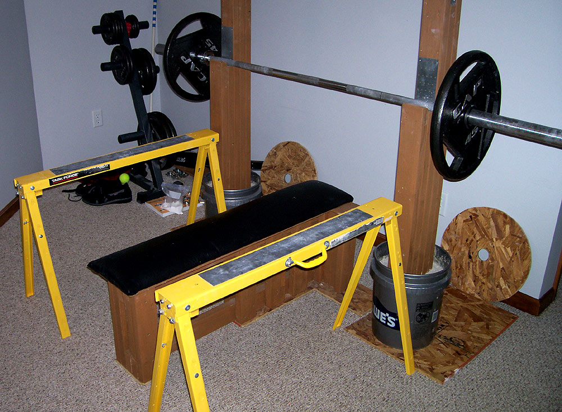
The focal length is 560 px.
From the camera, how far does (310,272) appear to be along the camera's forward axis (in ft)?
9.63

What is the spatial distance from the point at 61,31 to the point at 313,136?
6.33 feet

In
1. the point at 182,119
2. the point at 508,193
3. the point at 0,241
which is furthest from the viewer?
the point at 182,119

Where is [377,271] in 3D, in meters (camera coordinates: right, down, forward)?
(0.41, 0.28, 2.38)

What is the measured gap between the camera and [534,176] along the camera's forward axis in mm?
2572

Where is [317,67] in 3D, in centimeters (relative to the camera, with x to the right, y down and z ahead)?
(22, -83, 333)

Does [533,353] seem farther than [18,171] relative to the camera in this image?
No

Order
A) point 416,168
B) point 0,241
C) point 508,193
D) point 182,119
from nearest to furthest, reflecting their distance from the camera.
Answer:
point 416,168 < point 508,193 < point 0,241 < point 182,119

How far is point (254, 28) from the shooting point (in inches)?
142

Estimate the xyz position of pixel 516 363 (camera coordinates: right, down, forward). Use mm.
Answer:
(1022, 684, 2412)

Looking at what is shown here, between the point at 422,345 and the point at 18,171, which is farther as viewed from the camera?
the point at 18,171

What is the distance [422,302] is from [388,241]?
36cm

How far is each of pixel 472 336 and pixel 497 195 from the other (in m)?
0.70

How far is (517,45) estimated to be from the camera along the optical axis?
246cm

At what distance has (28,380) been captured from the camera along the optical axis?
89.5 inches

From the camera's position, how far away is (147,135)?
151 inches

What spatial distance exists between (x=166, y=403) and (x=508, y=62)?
2075mm

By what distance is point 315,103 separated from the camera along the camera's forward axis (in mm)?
3426

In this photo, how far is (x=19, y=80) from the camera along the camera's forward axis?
3.62 meters

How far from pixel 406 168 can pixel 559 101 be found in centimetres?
80

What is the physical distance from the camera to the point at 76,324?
2619 mm

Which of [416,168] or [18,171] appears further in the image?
[18,171]

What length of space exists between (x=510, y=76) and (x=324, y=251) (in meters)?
1.34
